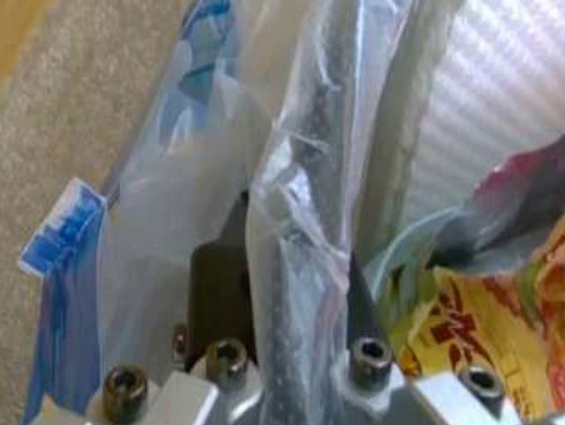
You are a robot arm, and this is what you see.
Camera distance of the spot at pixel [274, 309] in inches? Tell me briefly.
Depth: 4.0 inches.
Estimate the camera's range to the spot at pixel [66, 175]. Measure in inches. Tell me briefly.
Close to 17.1 inches.
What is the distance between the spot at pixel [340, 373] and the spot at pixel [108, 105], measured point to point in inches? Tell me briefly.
Around 16.3 inches, point to point.
